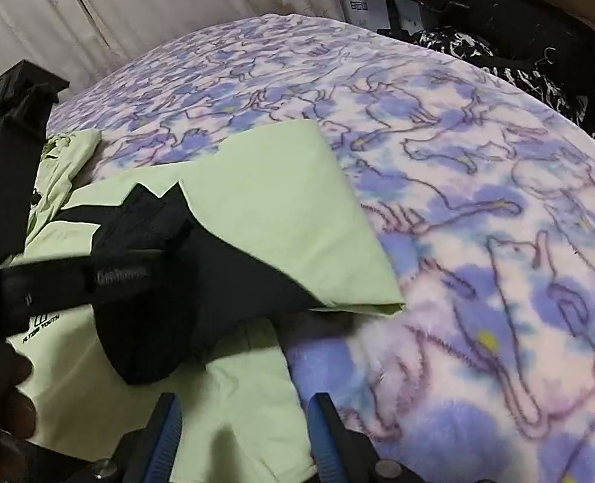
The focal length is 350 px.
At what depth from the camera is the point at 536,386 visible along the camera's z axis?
0.413 ft

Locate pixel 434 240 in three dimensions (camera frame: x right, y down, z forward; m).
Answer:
(0.084, -0.003, 0.204)

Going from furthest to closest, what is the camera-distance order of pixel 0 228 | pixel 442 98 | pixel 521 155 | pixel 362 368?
pixel 442 98 > pixel 521 155 > pixel 362 368 > pixel 0 228

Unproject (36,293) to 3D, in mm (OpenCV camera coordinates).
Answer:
(-82, 13, 88)

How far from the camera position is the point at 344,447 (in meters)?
0.081

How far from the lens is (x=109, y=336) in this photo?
0.606 ft

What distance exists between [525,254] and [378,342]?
0.385 ft

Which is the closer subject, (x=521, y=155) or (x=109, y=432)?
(x=109, y=432)

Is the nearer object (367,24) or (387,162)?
(387,162)

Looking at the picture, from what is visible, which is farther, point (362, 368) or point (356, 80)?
point (356, 80)

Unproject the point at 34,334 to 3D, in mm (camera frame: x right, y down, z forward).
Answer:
(-217, 69, 224)

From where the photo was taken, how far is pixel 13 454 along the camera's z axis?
0.276ft

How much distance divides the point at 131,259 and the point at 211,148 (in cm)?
27.0

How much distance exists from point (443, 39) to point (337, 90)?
57.8 centimetres

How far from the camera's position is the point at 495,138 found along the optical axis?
0.288 m

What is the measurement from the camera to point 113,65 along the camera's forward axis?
1.075m

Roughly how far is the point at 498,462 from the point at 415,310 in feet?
0.267

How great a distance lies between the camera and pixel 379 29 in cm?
102.5

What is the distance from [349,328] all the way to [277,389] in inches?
2.05

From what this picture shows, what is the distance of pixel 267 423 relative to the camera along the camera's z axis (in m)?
0.135

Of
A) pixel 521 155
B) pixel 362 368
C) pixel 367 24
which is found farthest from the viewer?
pixel 367 24

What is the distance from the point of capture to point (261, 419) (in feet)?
0.450

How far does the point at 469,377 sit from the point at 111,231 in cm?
27.6
